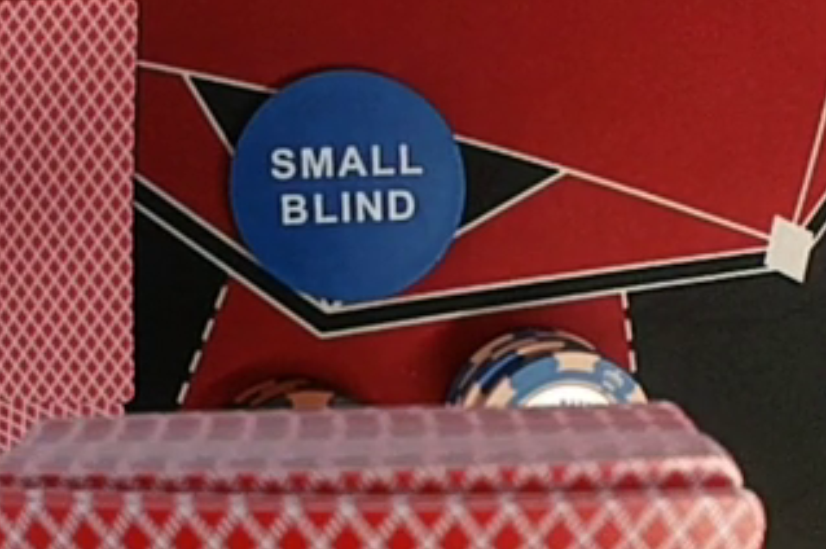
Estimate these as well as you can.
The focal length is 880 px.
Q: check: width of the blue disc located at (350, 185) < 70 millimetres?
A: yes
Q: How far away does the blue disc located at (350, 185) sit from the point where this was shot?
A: 17.7 centimetres
